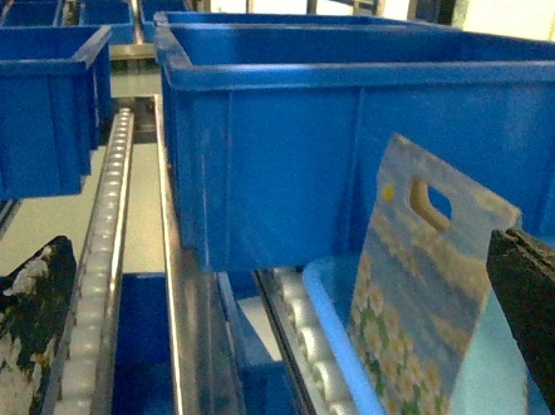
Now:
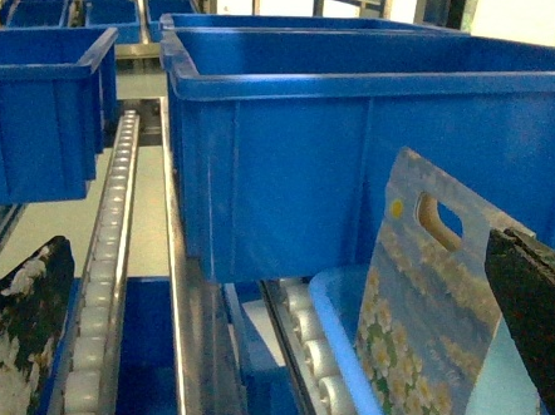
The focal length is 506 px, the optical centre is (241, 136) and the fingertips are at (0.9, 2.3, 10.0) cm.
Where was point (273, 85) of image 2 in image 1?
[265, 75]
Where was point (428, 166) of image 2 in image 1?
[418, 150]
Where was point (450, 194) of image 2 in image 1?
[439, 177]
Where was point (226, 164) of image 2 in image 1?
[220, 155]
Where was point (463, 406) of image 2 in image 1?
[452, 382]
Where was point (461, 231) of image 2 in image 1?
[450, 212]
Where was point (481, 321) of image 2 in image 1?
[469, 298]
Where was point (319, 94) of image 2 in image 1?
[312, 84]
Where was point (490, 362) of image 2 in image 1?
[477, 337]
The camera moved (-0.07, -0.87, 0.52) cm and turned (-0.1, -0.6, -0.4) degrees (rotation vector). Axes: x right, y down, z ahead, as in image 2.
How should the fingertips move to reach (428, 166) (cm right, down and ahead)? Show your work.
In image 1: (418, 150)
Lens distortion: small
Corrected for the turn = (418, 150) rotated by (0.1, 0.6, 0.4) degrees = (424, 150)
Shift in y = 150 - 166 = -16 px
Pixels from centre = 150 - 136 = 14 px
Depth = (focal length · move down - pixels from centre · move ahead) / shift = (506 · (-0.87) - 14 · 0.52) / (-16) = (-440.22 - 7.28) / (-16) = -447.5 / (-16) = 28.0 cm
Right of the camera = (x - centre x) · depth / focal length = (428 - 241) · 28.0 / 506 = 10.3 cm
Down from the camera = (y - centre y) · depth / focal length = (166 - 136) · 28.0 / 506 = 1.7 cm
From the fingertips = (right, down, depth) - fingertips = (10.3, 1.7, 28.0) - (0.9, 2.3, 10.0) = (9.4, -0.6, 18.0) cm
Would the fingertips close on that exact spot? no
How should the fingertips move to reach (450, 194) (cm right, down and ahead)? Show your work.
In image 1: (439, 177)
Lens distortion: small, but the shift is too small to rely on once the turn is undone
Depth by eye ≈ 26.2 cm
Right of the camera = (x - centre x) · depth / focal length = (450 - 241) · 26.2 / 506 = 10.8 cm
Down from the camera = (y - centre y) · depth / focal length = (194 - 136) · 26.2 / 506 = 3.0 cm
From the fingertips = (right, down, depth) - fingertips = (10.8, 3.0, 26.2) - (0.9, 2.3, 10.0) = (9.9, 0.7, 16.2) cm
Would the fingertips close on that exact spot? no
